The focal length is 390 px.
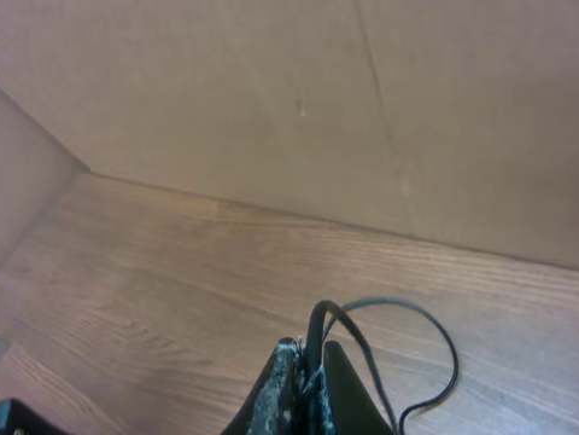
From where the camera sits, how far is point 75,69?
60.4 cm

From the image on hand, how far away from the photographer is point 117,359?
63.3 centimetres

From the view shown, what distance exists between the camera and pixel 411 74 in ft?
1.074

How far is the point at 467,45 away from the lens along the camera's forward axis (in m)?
0.282

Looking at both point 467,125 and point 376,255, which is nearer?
point 467,125

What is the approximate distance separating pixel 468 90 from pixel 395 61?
0.066m

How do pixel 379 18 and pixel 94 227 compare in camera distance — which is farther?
pixel 94 227

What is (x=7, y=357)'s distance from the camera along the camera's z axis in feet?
2.427

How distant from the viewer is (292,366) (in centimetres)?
7.6

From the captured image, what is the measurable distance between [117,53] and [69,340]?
488 mm

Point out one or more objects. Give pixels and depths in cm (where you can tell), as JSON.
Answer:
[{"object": "black cable", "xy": [319, 324]}, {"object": "brown wall", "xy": [358, 109], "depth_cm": 39.2}]

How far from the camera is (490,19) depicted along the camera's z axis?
0.850ft

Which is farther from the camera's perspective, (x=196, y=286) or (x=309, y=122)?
(x=196, y=286)

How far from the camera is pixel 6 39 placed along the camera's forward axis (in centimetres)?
63.8

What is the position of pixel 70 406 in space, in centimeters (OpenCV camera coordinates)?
(-33.1, 28.7, 61.8)

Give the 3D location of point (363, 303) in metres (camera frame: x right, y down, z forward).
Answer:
(0.099, 0.115, 0.516)

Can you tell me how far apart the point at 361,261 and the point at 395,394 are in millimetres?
183

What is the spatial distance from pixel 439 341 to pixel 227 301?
0.317m
